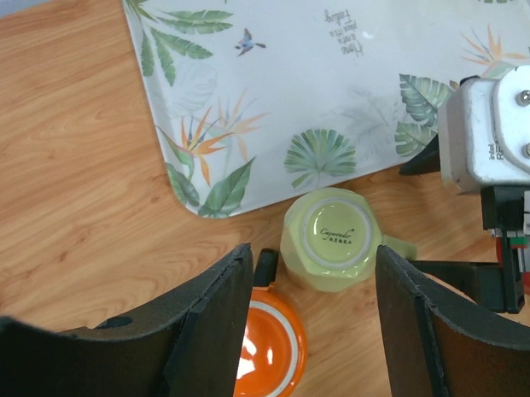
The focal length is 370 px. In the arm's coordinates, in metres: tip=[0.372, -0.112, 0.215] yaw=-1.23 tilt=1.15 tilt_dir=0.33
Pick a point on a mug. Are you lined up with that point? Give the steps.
Mug: at (333, 238)
Where the gripper would land if lowered vertically: (308, 272)
Gap right in the image ≈ 0.017 m
Gap up in the image ≈ 0.023 m
Image right, in the arm's axes = (cos(yaw), sin(yaw)) = (cos(-1.23), sin(-1.23)) = (0.334, -0.942)
Image up, in the arm's axes = (-sin(yaw), cos(yaw)) = (0.942, 0.334)
Move = gap right × image right + gap up × image up = 0.017 × (0.334, -0.942) + 0.023 × (0.942, 0.334) = (0.027, -0.008) m
Goal = tip + move = (0.372, -0.112) + (0.027, -0.008) = (0.399, -0.120) m
Length of the move = √(0.027² + (-0.008)²) = 0.028 m
Lined up (within 0.02 m)? 0.028 ≥ 0.02, so no
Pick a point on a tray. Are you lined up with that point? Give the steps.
Tray: at (298, 89)
Where the gripper would land if lowered vertically: (308, 272)
Gap right in the image ≈ -0.012 m
Gap up in the image ≈ 0.194 m
Image right, in the arm's axes = (cos(yaw), sin(yaw)) = (cos(-1.23), sin(-1.23)) = (0.334, -0.942)
Image up, in the arm's axes = (-sin(yaw), cos(yaw)) = (0.942, 0.334)
Move = gap right × image right + gap up × image up = -0.012 × (0.334, -0.942) + 0.194 × (0.942, 0.334) = (0.179, 0.076) m
Goal = tip + move = (0.372, -0.112) + (0.179, 0.076) = (0.551, -0.036) m
Length of the move = √(0.179² + 0.076²) = 0.194 m
Lined up (within 0.02 m)? 0.194 ≥ 0.02, so no
